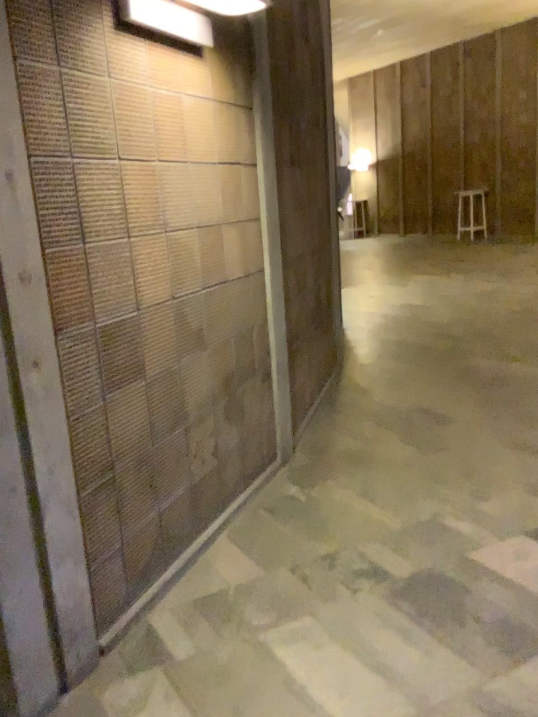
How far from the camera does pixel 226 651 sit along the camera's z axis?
7.47ft

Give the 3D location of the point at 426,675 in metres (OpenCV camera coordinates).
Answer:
(0.47, 0.95, 2.11)

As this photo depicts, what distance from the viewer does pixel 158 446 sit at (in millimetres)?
2604

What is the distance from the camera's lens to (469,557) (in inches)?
110

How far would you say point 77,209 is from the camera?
215 centimetres

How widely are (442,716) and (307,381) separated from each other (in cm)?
285

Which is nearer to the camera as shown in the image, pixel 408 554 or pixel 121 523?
pixel 121 523

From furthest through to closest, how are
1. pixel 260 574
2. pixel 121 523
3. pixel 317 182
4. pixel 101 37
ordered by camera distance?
pixel 317 182, pixel 260 574, pixel 121 523, pixel 101 37

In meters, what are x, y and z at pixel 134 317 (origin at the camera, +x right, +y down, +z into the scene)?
(-0.46, -0.14, 2.45)

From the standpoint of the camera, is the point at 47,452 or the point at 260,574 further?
the point at 260,574

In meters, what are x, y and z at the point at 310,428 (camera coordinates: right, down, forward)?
(0.26, 0.44, 4.45)

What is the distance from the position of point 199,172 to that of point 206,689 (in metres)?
1.93

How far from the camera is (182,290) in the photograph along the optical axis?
277cm

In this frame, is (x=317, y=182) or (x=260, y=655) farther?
(x=317, y=182)

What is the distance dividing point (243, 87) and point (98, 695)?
2.63 m

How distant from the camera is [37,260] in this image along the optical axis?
1.96m

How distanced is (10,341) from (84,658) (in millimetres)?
1039

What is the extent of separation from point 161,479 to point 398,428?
2088 millimetres

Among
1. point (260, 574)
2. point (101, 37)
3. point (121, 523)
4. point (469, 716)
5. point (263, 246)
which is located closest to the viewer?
point (469, 716)

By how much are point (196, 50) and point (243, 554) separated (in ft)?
6.75

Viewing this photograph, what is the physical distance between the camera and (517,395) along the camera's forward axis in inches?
189

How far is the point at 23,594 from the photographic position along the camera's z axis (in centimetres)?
193

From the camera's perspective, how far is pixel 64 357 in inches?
83.0
